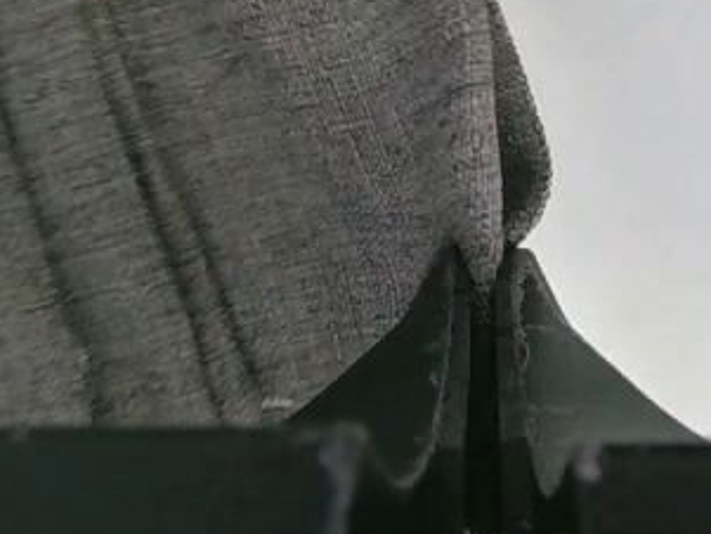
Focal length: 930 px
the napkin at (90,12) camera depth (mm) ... 150
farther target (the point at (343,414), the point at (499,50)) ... point at (499,50)
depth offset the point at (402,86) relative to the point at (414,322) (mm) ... 30
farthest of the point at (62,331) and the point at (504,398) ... point at (62,331)
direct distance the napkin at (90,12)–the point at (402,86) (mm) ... 51
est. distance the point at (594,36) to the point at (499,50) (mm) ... 68
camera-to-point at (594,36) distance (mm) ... 199
